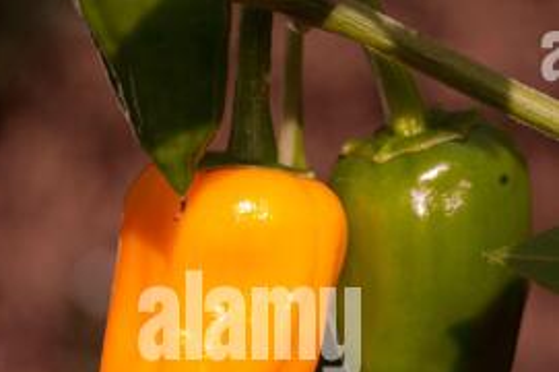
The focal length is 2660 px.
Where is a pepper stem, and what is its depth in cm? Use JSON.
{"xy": [254, 91], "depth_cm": 45.9}
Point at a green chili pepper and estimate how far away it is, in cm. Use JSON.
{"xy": [432, 306], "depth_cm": 46.1}
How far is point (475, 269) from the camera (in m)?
0.45
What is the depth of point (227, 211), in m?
0.45
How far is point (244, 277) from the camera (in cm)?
44.6
